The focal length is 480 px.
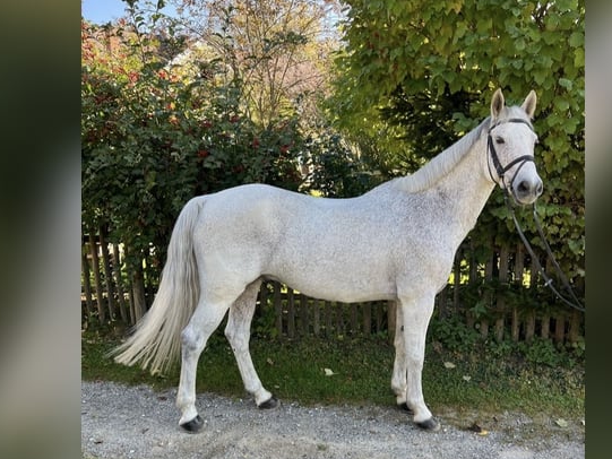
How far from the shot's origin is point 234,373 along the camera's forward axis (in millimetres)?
4337

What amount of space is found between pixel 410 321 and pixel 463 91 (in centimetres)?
244

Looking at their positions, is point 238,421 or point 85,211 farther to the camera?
point 85,211

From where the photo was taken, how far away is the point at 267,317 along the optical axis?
4.95 m

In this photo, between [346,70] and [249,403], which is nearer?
[249,403]

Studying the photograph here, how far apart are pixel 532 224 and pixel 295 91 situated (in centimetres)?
569

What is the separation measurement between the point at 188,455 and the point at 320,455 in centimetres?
83

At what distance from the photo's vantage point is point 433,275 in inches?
124

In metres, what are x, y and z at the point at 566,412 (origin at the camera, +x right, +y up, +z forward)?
(1.98, -1.39, 3.48)

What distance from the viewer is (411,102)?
477 cm

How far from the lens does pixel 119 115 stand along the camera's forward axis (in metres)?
4.84

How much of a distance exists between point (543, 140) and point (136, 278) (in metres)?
4.23

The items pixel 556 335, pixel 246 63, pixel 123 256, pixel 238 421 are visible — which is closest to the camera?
pixel 238 421

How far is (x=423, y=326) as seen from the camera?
321cm

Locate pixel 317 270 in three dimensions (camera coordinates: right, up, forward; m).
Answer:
(0.08, -0.29, 3.28)

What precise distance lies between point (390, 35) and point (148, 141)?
2.45m

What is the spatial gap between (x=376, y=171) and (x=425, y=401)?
93.5 inches

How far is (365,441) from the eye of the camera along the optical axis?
3.07 meters

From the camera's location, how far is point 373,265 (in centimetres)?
322

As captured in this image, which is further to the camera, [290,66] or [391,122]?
[290,66]

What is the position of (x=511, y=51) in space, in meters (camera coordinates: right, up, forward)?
(1.59, 1.37, 3.68)

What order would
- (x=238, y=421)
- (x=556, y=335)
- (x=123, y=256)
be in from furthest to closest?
(x=123, y=256) → (x=556, y=335) → (x=238, y=421)

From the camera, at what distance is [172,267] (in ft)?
11.5
